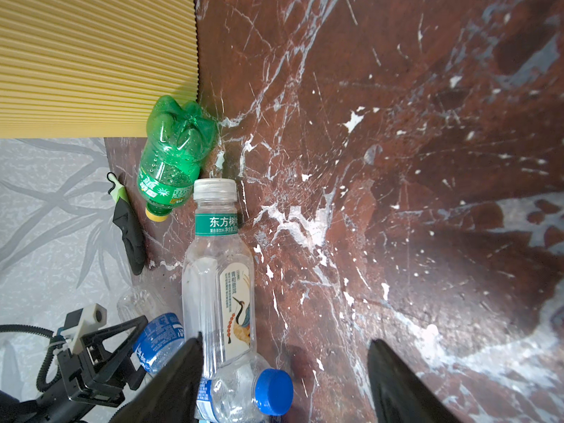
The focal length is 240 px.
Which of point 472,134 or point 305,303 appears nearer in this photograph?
point 472,134

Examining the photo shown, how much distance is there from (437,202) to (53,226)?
833 mm

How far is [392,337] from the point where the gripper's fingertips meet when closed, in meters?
0.091

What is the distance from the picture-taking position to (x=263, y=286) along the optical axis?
235 mm

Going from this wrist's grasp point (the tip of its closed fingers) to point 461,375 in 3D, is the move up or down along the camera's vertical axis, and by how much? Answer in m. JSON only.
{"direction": "down", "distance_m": 0.029}

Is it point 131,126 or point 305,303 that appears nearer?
point 305,303

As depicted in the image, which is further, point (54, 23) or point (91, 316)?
point (91, 316)

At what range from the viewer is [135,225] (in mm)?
506

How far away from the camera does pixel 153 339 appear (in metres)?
0.309

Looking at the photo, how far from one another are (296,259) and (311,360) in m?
0.082

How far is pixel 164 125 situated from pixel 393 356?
0.232 meters

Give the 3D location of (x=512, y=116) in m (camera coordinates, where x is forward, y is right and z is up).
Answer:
(0.099, 0.096, 0.037)

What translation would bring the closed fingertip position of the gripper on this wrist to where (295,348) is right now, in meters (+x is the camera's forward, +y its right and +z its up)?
(0.118, 0.013, -0.063)

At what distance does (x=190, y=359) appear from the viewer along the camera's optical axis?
0.082 metres

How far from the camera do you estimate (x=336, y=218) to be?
0.165 metres

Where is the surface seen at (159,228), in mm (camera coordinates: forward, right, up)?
(427, -220, -29)

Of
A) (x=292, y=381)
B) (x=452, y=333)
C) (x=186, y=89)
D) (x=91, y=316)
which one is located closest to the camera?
(x=452, y=333)

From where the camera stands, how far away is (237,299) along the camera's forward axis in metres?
0.213

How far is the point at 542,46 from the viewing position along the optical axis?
0.300 ft

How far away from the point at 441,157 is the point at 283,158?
0.109m

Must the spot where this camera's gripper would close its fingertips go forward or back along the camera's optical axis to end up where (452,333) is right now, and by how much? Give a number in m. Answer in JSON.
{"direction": "forward", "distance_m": 0.030}

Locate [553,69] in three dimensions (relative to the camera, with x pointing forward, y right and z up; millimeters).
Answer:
(90, 102, 50)

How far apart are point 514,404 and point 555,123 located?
0.117 m

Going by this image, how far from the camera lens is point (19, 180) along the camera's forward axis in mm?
585

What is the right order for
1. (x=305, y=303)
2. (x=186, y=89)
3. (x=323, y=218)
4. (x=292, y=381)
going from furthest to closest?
(x=186, y=89) → (x=292, y=381) → (x=305, y=303) → (x=323, y=218)

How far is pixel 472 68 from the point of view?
0.349 feet

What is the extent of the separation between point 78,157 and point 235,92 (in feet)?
2.263
